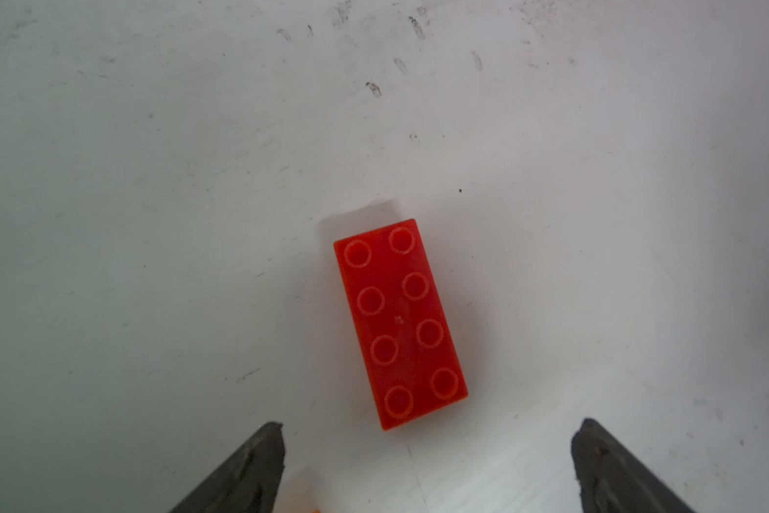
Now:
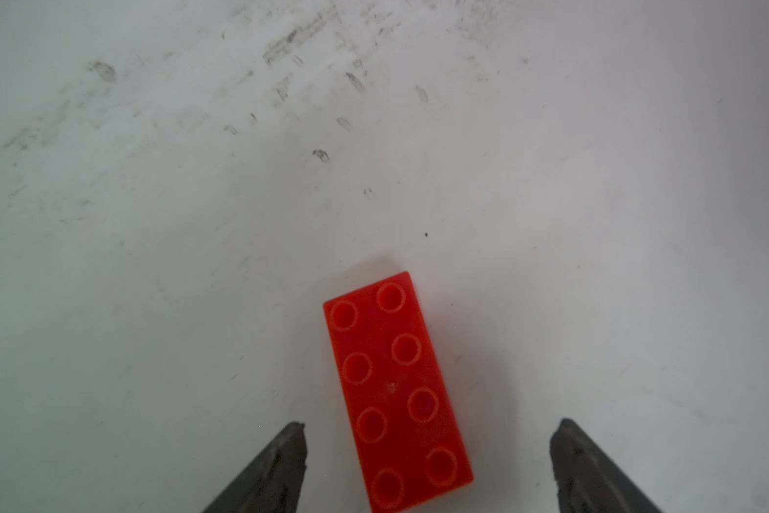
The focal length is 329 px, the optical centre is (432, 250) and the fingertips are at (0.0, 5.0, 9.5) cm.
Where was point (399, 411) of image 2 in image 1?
[409, 337]
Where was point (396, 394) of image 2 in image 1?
[406, 323]
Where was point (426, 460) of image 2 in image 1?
[431, 378]
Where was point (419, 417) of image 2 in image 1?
[426, 343]
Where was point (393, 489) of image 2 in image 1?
[403, 402]
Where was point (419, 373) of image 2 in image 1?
[426, 307]
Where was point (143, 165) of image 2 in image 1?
[183, 41]
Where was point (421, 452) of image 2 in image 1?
[428, 371]
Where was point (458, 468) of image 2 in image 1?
[458, 384]
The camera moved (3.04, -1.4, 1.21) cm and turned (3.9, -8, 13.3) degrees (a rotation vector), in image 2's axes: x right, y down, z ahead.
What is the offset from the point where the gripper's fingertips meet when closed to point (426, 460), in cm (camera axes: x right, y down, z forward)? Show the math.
Same point in image 1: (431, 378)
Lens distortion: small
With the camera's turn undone = (431, 378) rotated by (-3.9, 8, -13.3) degrees = (511, 398)
Disparity in x = 511 - 426 = 85 px
Pixels from centre = 511 - 432 = 79 px
Depth = (focal length · move right - pixels from centre · move ahead) / disparity = (329 · 3.04 - 79 · 1.21) / 85 = (1000.16 - 95.59) / 85 = 904.57 / 85 = 10.6 cm
Right of the camera ≈ -0.2 cm
Down from the camera ≈ 6.3 cm
From the fingertips = (right, down, depth) - fingertips = (-0.2, 6.3, 10.6) - (0.0, 5.0, 9.5) = (-0.2, 1.3, 1.1) cm
Is that point where the fingertips would close? maybe
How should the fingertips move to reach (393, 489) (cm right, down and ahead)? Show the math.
Same point in image 1: (403, 402)
Lens distortion: small
With the camera's turn undone = (403, 402) rotated by (-3.9, 8, -13.3) degrees = (488, 428)
Disparity in x = 488 - 393 = 95 px
Pixels from centre = 488 - 432 = 56 px
Depth = (focal length · move right - pixels from centre · move ahead) / disparity = (329 · 3.04 - 56 · 1.21) / 95 = (1000.16 - 67.76) / 95 = 932.4 / 95 = 9.8 cm
Right of the camera ≈ -1.2 cm
Down from the camera ≈ 6.7 cm
From the fingertips = (right, down, depth) - fingertips = (-1.2, 6.7, 9.8) - (0.0, 5.0, 9.5) = (-1.2, 1.7, 0.3) cm
Is that point where the fingertips would close? maybe
